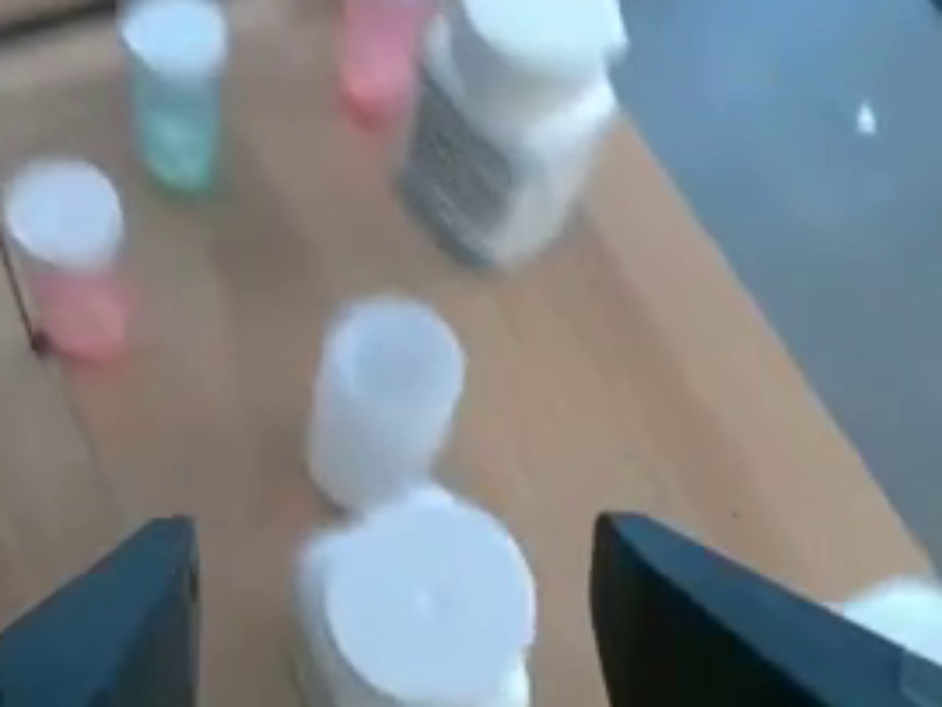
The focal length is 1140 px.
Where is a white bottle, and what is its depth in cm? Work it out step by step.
Location: (513, 120)
Opposite edges: (420, 84), (612, 121)
Apparent span = √((612 - 420)² + (121 - 84)²) = 196 px
Physical span ≈ 5.0 cm
Depth = focal length × physical span / apparent span = 1140 × 5.0 / 196 = 29.1 cm
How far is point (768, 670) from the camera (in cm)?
7.4
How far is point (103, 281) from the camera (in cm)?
28.0
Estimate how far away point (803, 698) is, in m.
0.070
